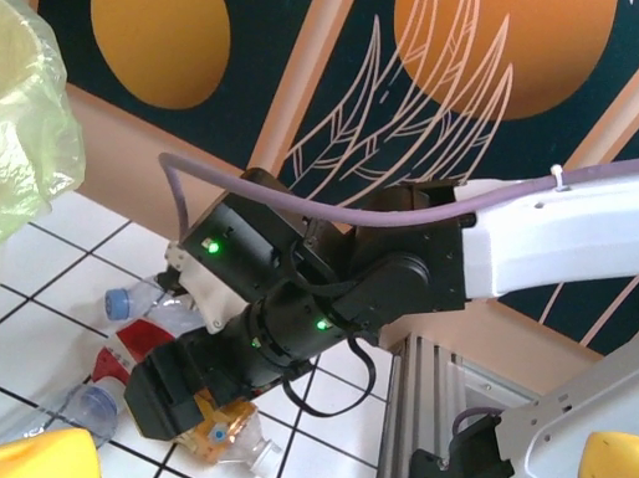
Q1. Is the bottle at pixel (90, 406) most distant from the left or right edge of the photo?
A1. right

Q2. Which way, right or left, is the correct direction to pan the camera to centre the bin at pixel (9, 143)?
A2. left

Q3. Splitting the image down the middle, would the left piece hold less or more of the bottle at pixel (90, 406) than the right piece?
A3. more

